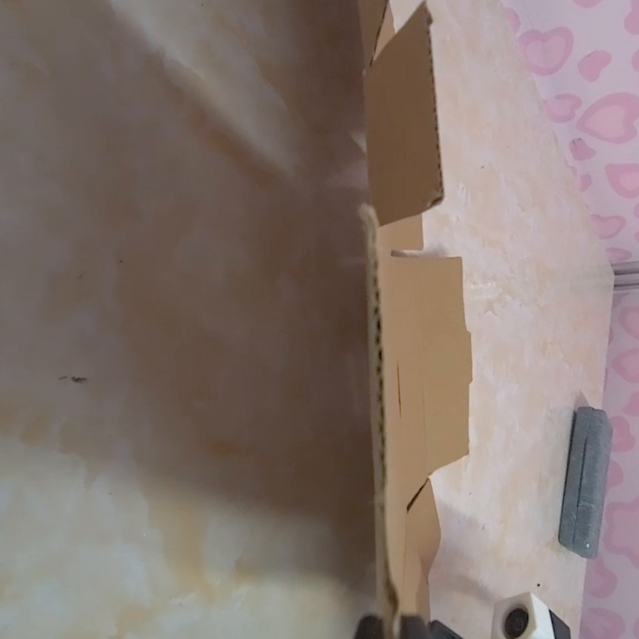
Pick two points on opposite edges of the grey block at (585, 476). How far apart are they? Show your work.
Physical size ≈ 16.0 cm
Edge pixels: (577, 552), (594, 408)
Size in the image = sqrt((594 - 577)^2 + (552 - 408)^2) = 145 px
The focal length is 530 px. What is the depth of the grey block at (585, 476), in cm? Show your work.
Distance = focal length * physical size / size in the image = 530 * 16.0 / 145 = 58.5 cm
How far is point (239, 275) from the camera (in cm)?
25.7
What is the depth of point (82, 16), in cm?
20.2
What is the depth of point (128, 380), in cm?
21.2
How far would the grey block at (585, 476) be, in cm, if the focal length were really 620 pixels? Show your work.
Distance = focal length * physical size / size in the image = 620 * 16.0 / 145 = 68.4 cm
